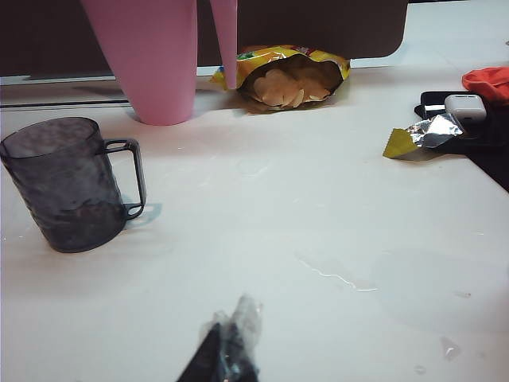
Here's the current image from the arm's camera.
fingertips to the cup located at (56,159): 24 cm
